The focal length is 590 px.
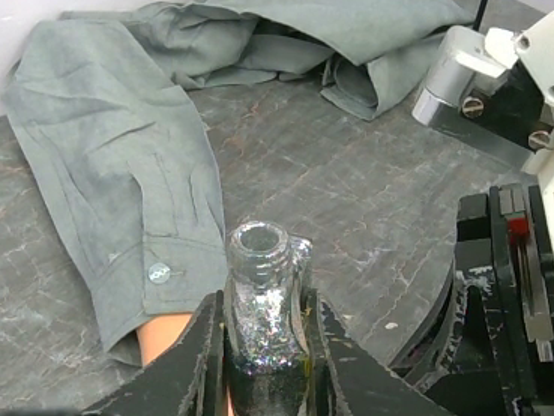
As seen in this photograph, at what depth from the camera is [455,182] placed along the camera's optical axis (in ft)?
1.543

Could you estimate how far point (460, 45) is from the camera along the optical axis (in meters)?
0.161

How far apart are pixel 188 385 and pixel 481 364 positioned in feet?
0.423

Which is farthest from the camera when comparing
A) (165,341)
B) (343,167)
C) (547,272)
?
(343,167)

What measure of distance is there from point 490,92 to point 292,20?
364 mm

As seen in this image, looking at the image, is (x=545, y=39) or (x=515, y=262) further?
(x=515, y=262)

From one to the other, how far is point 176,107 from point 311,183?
4.82 inches

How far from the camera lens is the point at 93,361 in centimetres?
33.1

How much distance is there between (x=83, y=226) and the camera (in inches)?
14.86

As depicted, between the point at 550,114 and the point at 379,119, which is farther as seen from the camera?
the point at 379,119

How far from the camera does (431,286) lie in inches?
15.24

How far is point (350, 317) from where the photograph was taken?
364 mm

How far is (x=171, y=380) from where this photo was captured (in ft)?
0.297

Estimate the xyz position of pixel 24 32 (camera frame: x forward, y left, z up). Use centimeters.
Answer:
(50.7, 21.5, 15.0)

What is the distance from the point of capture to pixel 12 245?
394 mm

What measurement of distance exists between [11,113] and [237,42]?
0.665 ft

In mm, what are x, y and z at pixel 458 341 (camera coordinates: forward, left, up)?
(182, -57, -42)

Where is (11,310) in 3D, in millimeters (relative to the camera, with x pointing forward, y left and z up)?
(355, 162, -62)

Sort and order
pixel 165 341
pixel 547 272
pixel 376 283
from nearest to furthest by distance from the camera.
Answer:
pixel 547 272, pixel 165 341, pixel 376 283

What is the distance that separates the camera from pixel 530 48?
0.143 meters

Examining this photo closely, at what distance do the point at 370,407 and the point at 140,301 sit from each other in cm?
25.1

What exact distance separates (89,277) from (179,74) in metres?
0.245

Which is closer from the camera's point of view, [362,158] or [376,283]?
[376,283]
